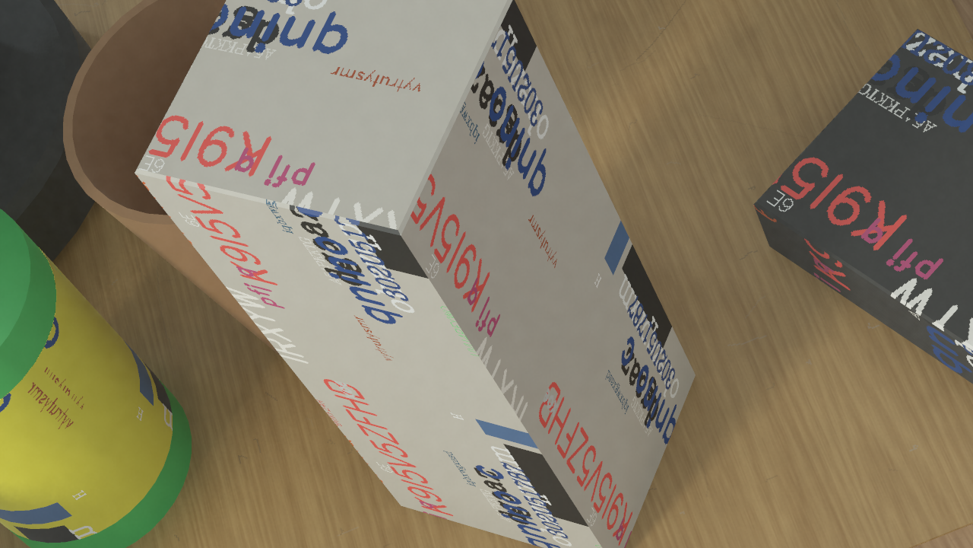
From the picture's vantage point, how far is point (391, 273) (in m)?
0.522

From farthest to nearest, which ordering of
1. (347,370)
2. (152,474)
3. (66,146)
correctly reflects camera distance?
(152,474) → (66,146) → (347,370)

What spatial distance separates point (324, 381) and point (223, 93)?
107 mm

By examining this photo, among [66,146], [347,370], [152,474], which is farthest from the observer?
[152,474]

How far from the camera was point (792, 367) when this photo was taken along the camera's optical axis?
2.206ft

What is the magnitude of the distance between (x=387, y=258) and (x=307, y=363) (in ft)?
0.317

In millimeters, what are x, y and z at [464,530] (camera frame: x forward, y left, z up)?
(678, 6, -76)

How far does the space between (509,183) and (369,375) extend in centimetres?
7.8

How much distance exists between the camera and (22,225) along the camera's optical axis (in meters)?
0.753

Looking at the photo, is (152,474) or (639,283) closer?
(639,283)

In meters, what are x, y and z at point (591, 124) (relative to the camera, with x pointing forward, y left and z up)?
(0.738, -0.034, 0.048)

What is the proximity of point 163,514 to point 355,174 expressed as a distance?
9.25 inches

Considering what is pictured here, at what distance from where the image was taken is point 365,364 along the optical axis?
0.585 meters

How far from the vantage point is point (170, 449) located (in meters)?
0.707

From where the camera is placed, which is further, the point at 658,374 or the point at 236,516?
the point at 236,516

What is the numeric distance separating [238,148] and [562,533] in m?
0.178

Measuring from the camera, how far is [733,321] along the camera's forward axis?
68.6 centimetres

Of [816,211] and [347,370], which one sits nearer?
[347,370]

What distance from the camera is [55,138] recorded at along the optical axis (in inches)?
29.85

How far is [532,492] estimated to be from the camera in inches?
24.55

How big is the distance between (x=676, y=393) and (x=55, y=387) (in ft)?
0.590

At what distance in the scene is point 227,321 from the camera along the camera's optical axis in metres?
0.742

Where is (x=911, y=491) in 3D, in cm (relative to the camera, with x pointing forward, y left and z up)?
(64.2, -12.0, -6.1)
